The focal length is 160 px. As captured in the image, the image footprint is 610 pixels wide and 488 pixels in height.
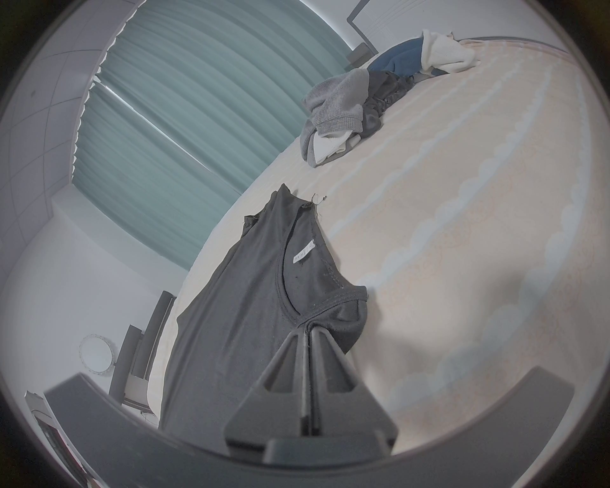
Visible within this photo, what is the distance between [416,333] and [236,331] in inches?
7.68

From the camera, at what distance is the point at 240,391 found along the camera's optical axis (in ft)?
0.409

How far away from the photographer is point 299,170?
16.61 inches

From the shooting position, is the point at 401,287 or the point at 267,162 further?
the point at 267,162

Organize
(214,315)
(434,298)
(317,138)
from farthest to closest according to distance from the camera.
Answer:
(317,138), (214,315), (434,298)

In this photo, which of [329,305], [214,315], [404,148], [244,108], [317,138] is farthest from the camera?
[244,108]

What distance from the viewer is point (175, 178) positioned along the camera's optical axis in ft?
4.520

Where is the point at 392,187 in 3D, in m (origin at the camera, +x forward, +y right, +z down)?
(0.150, 0.089, -0.057)

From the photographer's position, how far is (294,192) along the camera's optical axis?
338 mm

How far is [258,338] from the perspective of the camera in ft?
0.505

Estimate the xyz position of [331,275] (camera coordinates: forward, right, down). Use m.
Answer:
(0.137, 0.022, 0.027)

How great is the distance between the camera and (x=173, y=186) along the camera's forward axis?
1.431 m

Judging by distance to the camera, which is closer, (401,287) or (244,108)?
(401,287)

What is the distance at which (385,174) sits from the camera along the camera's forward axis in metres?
0.169

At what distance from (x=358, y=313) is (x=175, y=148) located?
1.940m

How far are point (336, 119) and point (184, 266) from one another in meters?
2.844

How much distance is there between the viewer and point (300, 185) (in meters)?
0.343

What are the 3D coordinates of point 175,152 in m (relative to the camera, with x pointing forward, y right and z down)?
(1.213, -1.253, -0.898)

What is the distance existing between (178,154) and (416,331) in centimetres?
196.9

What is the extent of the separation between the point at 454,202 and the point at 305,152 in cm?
38.0

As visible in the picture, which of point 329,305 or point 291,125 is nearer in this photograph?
point 329,305

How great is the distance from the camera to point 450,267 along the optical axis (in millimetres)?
79

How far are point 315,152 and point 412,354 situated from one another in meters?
0.345
